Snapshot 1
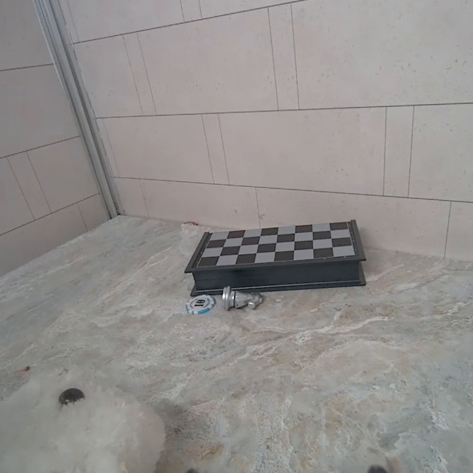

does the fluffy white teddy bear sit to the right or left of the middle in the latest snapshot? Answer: left
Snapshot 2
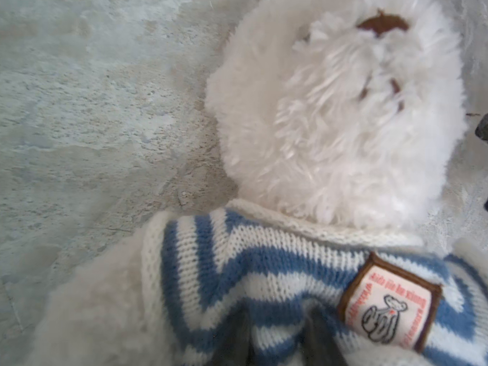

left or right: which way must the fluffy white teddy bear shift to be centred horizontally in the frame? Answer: left
